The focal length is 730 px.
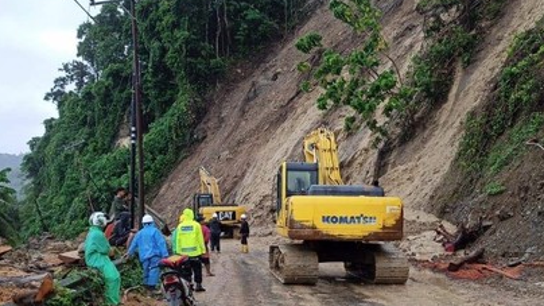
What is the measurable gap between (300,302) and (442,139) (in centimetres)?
1515

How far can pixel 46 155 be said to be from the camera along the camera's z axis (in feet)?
235

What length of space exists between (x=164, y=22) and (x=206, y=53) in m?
3.74

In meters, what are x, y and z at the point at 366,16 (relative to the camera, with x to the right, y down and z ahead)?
(3.70, -5.30, 27.99)

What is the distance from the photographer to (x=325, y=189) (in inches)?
602

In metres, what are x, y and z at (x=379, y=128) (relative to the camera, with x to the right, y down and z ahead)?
(4.34, -0.98, 29.31)

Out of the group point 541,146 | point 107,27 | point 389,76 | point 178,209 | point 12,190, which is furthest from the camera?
point 107,27

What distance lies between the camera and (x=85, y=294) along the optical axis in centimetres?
993

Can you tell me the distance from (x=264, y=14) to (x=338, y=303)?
139ft

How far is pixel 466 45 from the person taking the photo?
90.3 feet

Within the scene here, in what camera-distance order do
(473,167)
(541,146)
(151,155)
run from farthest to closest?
(151,155) → (473,167) → (541,146)

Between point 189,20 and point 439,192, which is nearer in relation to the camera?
point 439,192

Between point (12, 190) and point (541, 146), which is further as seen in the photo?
point (12, 190)

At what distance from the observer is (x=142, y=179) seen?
2612 cm

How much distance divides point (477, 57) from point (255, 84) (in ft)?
77.6

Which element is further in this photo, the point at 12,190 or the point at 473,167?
the point at 12,190

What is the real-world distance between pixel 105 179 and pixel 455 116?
3128 cm

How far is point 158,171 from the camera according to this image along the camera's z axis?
52102 millimetres

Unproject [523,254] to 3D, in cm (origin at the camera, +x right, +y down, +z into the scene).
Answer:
(518, 208, 1494)

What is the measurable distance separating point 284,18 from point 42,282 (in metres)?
46.4

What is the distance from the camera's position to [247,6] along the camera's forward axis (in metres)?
52.0

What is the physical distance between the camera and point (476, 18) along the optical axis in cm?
2842

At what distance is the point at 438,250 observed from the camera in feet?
60.4
